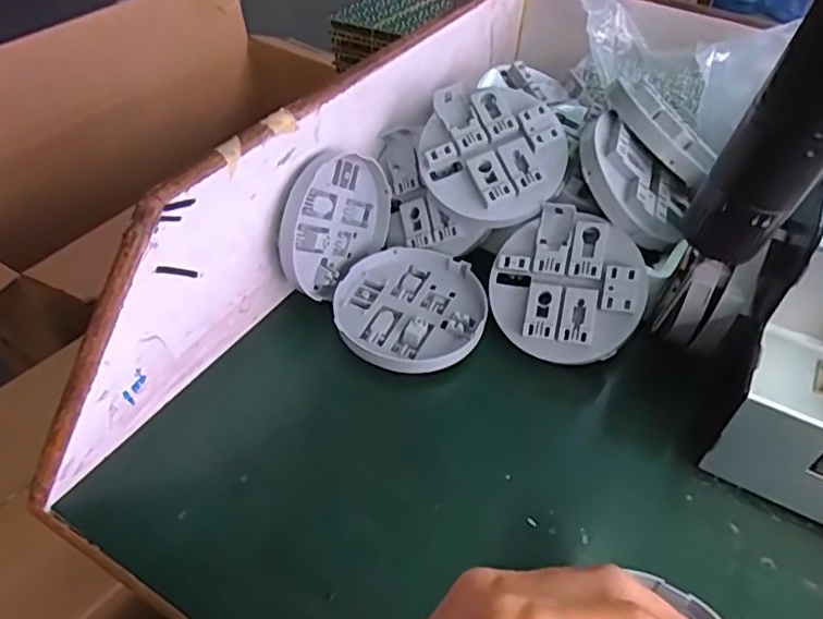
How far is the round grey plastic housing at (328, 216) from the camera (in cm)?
44.1
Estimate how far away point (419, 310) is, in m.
0.438
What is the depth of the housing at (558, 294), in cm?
42.7
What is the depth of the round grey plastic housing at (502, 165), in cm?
44.3
